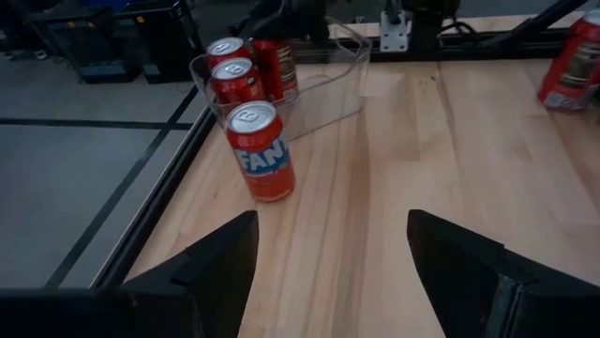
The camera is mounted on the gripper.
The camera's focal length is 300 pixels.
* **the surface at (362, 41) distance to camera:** 46.4 cm.
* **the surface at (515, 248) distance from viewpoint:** 32.0 cm.
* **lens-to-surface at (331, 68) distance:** 59.0 cm.
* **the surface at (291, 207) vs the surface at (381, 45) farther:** The surface at (381, 45).
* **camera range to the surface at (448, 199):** 37.1 cm.
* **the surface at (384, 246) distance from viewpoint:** 34.2 cm.
